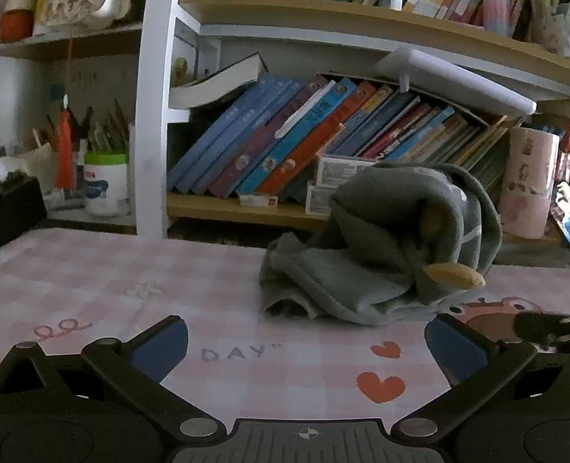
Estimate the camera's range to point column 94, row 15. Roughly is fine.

403 mm

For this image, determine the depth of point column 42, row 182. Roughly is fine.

562 mm

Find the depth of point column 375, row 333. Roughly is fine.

307 mm

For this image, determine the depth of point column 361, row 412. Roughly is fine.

213 mm

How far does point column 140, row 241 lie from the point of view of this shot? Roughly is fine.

473 mm

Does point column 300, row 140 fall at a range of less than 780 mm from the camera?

yes

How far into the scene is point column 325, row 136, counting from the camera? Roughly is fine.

535 mm

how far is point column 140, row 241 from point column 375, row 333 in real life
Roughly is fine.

326 mm

